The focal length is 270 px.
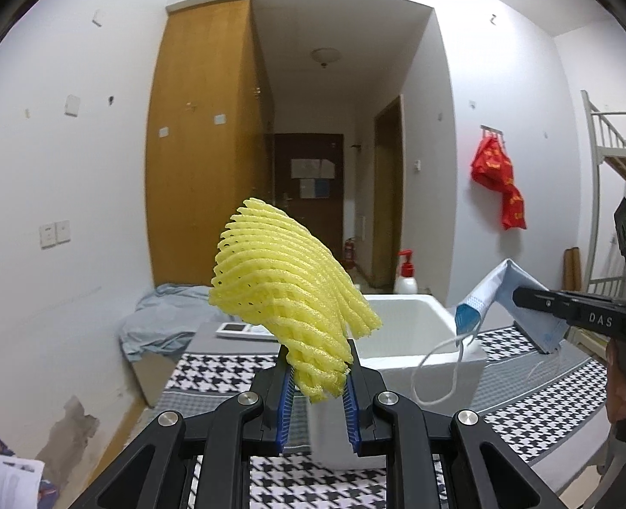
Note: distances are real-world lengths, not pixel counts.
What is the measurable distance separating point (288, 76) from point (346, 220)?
2.292 m

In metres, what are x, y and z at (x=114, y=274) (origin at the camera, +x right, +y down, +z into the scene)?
(-0.990, 0.075, 1.047)

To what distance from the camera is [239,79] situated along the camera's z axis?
4.136 feet

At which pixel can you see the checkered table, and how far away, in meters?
[529,397], 0.290 meters

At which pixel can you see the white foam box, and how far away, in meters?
(405, 324), 0.356 meters

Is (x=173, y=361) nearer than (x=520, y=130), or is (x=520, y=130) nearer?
(x=173, y=361)

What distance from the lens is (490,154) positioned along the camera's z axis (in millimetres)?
1250

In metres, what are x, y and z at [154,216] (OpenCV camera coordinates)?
(-0.954, -0.253, 1.390)

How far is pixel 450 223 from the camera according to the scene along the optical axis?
1.466 metres

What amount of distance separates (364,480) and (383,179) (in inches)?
115.40

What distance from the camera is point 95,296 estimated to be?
0.877 meters

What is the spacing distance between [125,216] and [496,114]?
2343mm

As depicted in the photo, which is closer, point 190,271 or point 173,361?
point 173,361

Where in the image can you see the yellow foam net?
[287, 301]

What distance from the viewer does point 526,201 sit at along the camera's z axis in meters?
1.409

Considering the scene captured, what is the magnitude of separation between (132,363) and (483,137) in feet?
7.807

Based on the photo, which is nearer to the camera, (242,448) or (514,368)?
(242,448)

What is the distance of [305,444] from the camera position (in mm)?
278

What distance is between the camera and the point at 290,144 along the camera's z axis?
12.352 feet

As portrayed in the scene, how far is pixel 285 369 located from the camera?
0.280 ft
